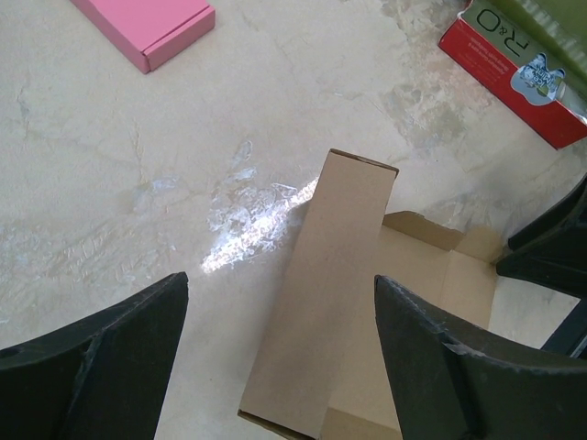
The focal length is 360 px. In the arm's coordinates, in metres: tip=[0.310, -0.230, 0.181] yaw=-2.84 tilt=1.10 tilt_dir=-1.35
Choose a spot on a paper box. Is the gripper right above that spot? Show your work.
Paper box: pixel (518, 71)
Where the gripper would land: (257, 298)
Offset right in the picture ≈ 0.261 m
Offset up in the picture ≈ 0.229 m
Picture right, in the arm's axes = (cos(yaw), sin(yaw)) = (cos(-2.84), sin(-2.84)) = (-0.955, -0.297)
Picture up, in the arm's axes = (-sin(yaw), cos(yaw)) = (0.297, -0.955)
Move = offset right * picture right + offset up * picture up = 0.261 * (-0.955, -0.297) + 0.229 * (0.297, -0.955) = (-0.181, -0.296) m
New position = tip + move = (0.310, -0.230) + (-0.181, -0.296) = (0.129, -0.526) m
Length of the move = sqrt((-0.181)^2 + (-0.296)^2) = 0.347 m
Lined up (within 0.02 m)? 0.347 >= 0.02, so no
